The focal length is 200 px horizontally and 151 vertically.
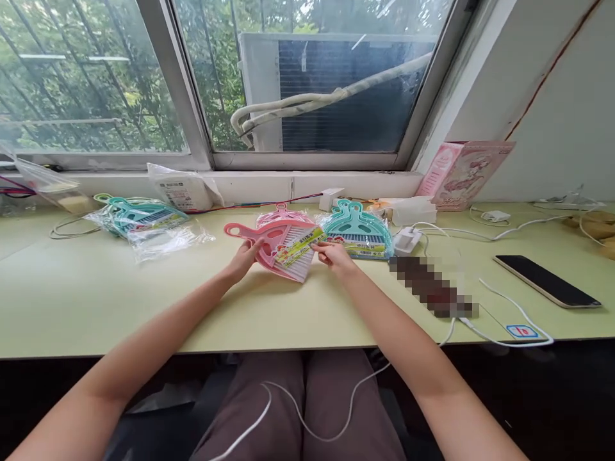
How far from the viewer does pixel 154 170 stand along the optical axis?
1.793 feet

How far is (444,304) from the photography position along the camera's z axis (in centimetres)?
34.0

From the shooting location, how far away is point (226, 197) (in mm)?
701

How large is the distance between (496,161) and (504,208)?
275 millimetres

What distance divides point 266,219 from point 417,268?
16.46 inches

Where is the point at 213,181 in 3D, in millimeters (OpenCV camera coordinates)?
(-278, -191, 582)

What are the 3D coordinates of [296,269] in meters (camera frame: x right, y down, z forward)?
(-0.023, 0.102, 0.406)

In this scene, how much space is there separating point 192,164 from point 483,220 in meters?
1.004

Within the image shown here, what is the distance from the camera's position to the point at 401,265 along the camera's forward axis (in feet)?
1.502

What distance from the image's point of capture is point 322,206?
2.297 ft

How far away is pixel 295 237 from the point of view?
436mm

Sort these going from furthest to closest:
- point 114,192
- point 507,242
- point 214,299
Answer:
1. point 114,192
2. point 507,242
3. point 214,299

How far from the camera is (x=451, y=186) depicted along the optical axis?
0.671m

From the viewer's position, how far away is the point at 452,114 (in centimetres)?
59.8

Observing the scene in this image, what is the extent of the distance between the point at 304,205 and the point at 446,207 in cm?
49.0

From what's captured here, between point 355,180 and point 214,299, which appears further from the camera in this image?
point 355,180

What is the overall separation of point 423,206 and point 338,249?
1.320 feet

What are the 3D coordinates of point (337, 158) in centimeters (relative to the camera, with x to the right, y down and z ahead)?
(10.6, -34.7, 75.0)

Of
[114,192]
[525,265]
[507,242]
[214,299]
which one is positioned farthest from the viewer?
[114,192]

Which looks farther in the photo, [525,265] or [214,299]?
[525,265]

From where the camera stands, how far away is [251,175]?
684mm

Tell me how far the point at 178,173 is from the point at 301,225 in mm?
402

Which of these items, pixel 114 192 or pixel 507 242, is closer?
pixel 507 242
